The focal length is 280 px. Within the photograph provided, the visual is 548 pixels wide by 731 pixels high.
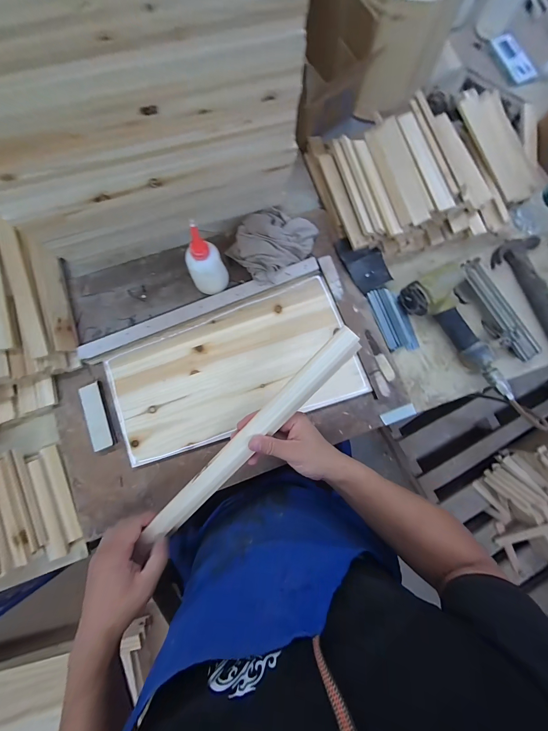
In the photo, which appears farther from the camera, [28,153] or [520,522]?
[520,522]

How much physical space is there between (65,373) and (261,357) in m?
0.34

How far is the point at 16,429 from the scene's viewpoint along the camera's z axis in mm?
474

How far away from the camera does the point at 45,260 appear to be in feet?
1.67

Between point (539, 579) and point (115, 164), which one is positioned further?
point (539, 579)

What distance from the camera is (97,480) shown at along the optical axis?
1.504ft

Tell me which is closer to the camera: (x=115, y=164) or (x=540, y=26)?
(x=115, y=164)

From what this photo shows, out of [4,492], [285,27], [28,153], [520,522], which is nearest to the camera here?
[285,27]

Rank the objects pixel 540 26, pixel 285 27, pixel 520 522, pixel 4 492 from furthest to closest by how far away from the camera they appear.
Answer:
1. pixel 520 522
2. pixel 540 26
3. pixel 4 492
4. pixel 285 27

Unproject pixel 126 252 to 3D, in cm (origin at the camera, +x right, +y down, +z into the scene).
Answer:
(-29.7, -22.9, 56.3)

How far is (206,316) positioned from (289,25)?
375 millimetres

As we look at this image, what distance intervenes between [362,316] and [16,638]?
3.795 feet

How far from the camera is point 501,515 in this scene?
3.407ft

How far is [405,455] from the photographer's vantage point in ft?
3.54

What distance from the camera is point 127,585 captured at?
0.34 m

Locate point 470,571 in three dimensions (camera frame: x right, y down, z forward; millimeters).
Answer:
(225, 236, 319)

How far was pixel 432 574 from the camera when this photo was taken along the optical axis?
36.7 centimetres

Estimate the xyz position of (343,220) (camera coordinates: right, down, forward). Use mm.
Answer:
(131, -274, 526)

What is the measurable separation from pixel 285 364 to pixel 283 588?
0.31 meters

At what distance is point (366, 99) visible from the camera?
1.885 feet

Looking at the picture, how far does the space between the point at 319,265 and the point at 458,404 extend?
0.89 m

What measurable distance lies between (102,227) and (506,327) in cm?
74.1

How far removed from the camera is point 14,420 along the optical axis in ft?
1.54
